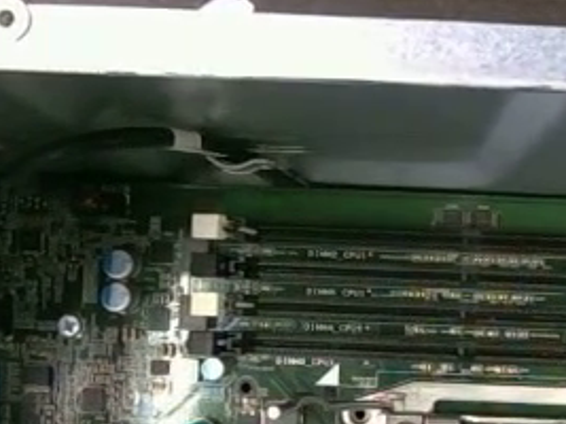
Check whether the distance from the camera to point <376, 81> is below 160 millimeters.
yes
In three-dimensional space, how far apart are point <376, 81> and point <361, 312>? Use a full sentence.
Measured in 3D, the distance from point <376, 81> to point <361, 312> is 150 millimeters.
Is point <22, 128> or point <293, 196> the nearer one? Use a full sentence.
In this photo, of point <22, 128> and point <293, 196>, the one closer to the camera is point <22, 128>.
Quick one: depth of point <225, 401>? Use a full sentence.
In this image, the depth of point <225, 401> is roughly 234 millimeters.
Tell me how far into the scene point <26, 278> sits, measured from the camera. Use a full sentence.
The distance between the lens and point <26, 278> is 246 millimeters.
